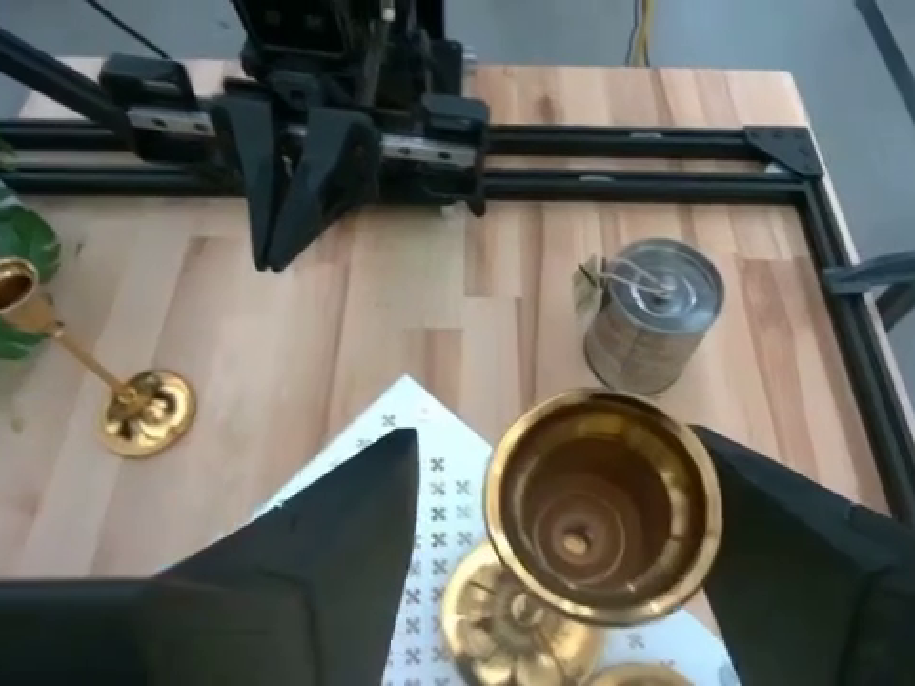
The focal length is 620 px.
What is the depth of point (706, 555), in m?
0.08
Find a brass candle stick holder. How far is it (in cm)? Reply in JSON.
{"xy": [593, 561], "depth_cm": 8.9}
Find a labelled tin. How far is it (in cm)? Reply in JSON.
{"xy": [660, 303], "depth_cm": 39.2}
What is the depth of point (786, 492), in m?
0.08
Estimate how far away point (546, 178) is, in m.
0.54
